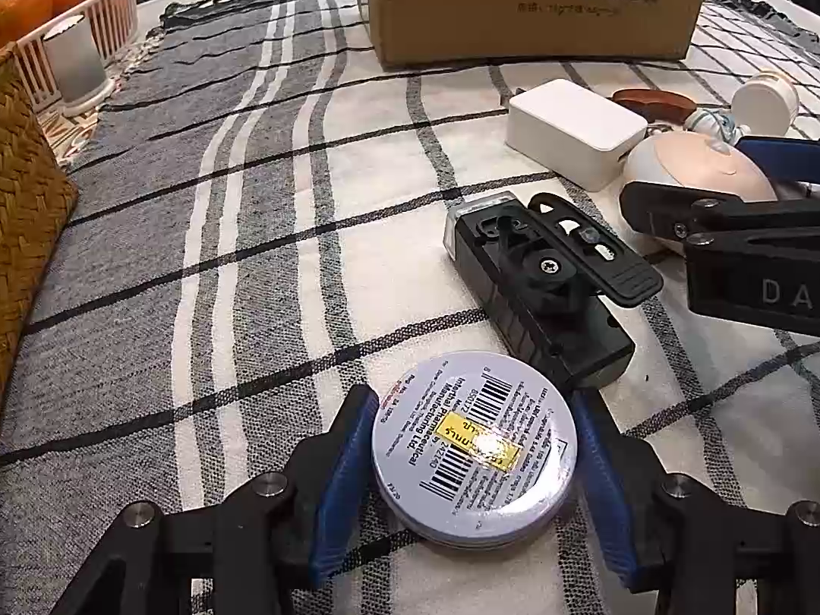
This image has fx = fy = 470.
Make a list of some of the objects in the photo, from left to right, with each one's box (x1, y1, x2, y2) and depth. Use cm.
1. white cylindrical container: [372, 351, 577, 548]; 10.1 cm
2. black plastic device: [446, 192, 663, 393]; 12.3 cm
3. white plastic box: [506, 79, 648, 191]; 18.3 cm
4. white cylindrical container: [731, 71, 799, 137]; 22.2 cm

